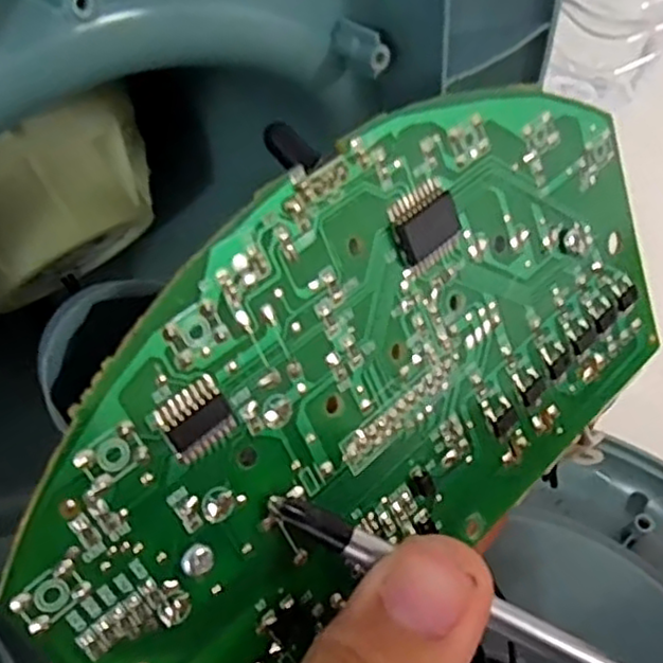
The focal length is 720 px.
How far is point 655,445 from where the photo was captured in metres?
0.289

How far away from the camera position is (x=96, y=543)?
0.311ft

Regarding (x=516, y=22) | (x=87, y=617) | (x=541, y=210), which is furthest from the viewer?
(x=516, y=22)

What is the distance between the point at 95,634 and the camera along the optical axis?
0.095 metres

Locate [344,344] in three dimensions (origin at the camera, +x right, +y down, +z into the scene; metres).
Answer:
(0.002, 0.003, 0.119)

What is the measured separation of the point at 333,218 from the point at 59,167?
0.111m

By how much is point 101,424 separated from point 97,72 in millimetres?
88

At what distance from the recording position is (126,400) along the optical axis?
96mm

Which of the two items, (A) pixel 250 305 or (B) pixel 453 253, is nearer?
(A) pixel 250 305

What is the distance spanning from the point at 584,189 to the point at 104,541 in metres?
0.118

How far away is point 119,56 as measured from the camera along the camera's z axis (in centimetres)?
15.3

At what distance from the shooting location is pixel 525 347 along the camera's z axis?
5.84 inches

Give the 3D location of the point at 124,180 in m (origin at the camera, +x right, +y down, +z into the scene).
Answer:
(-0.058, -0.041, 0.208)

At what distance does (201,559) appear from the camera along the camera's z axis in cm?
10.4

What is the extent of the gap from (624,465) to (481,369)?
0.484ft

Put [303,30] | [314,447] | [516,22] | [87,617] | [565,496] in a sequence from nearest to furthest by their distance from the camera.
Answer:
1. [87,617]
2. [314,447]
3. [303,30]
4. [516,22]
5. [565,496]

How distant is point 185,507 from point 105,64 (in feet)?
0.313

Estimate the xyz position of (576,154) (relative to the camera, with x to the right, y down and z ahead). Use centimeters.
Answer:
(5.0, -3.5, 15.2)

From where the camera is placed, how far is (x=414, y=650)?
10.0cm

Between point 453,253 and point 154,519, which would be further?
point 453,253

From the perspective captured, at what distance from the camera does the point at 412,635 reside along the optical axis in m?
0.100

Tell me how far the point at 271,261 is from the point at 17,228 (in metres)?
0.112

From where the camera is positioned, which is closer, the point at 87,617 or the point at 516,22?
the point at 87,617
